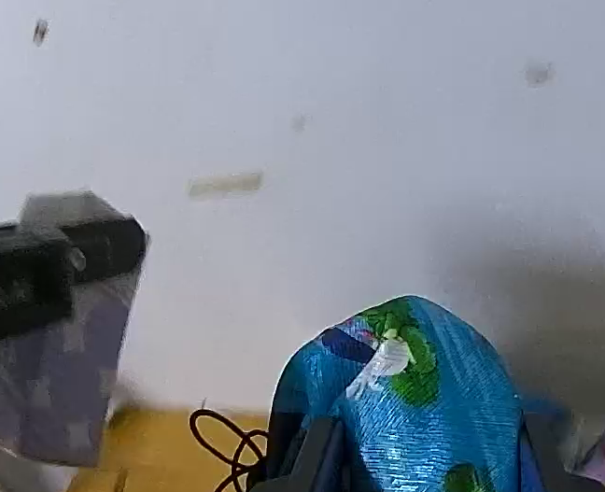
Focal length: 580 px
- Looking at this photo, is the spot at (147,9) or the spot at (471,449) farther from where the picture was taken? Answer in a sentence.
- Of the spot at (147,9) and the spot at (471,449), the one sitting further away is the spot at (147,9).
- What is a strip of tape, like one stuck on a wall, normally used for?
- Sticking things in place
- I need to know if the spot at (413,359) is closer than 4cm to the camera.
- No
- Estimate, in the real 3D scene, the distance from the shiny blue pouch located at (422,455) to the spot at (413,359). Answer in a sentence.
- The straight-line distance between the shiny blue pouch located at (422,455) and the spot at (413,359) is 1.6cm.
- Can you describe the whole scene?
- A shiny blue item with green and white patches is at the bottom, between dark gripper fingers. Behind it is a pale wall with a few marks, and a thin dark cord loops over a yellowish-brown surface. On the left is a greyish-purple object with a pale star pattern, partly hidden by a black object.
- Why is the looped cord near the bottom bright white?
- It isn't white; it's dark.
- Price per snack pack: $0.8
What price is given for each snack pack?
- Each snack pack is priced at $0.8.
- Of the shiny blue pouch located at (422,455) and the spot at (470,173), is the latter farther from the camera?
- Yes
